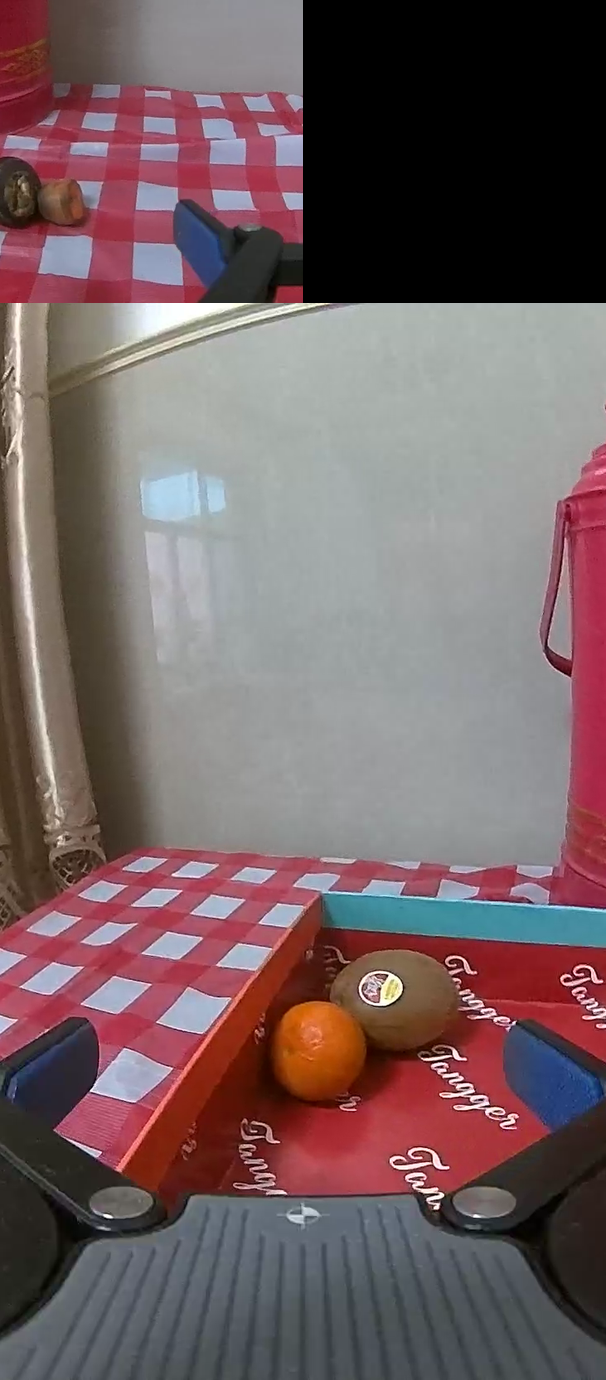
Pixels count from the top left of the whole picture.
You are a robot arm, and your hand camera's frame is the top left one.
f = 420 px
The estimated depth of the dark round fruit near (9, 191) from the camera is 25.6 centimeters.
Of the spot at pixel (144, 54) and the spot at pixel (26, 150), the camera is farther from the spot at pixel (144, 54).
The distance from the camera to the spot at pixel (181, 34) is 47.2 centimeters.
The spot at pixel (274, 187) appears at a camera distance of 33.1 centimeters.
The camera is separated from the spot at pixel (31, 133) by 37.5 centimeters.
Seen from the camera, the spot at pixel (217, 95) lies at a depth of 47.5 centimeters.
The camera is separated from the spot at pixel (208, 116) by 42.6 centimeters.
